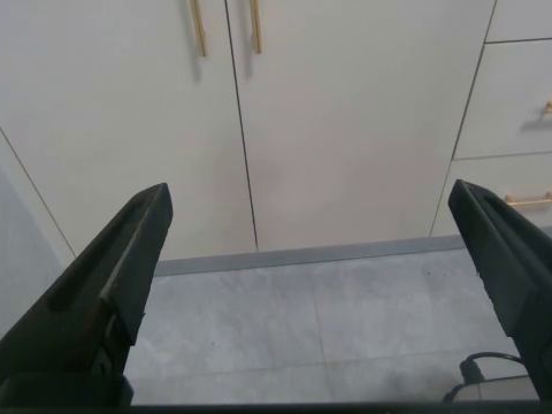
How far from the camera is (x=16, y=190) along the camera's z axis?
0.702 m

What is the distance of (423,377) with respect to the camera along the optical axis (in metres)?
0.730

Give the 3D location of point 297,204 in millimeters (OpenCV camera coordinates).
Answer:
(45, -6, 793)

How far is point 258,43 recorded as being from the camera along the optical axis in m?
0.559

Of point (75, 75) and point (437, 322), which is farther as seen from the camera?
point (437, 322)

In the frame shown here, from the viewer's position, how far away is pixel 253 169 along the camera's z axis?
0.729 m

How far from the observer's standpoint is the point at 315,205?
2.622 ft

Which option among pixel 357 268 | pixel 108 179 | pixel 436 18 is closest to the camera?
pixel 436 18

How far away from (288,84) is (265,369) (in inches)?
21.94

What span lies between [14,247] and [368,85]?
0.700 metres

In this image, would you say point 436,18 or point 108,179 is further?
point 108,179

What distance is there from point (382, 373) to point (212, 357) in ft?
1.161

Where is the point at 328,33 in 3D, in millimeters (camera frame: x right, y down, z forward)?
(81, -269, 576)

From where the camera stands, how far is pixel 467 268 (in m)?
0.935

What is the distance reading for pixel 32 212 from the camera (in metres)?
0.737

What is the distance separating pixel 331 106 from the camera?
655mm

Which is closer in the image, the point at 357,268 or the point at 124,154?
the point at 124,154

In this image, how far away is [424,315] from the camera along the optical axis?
2.751ft

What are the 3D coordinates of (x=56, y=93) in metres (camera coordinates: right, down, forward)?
(-0.351, -0.182, 0.601)

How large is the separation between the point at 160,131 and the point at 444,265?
753mm

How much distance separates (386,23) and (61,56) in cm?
50.0

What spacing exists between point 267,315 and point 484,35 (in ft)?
2.294

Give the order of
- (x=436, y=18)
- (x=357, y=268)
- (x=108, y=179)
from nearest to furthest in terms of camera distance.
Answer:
1. (x=436, y=18)
2. (x=108, y=179)
3. (x=357, y=268)
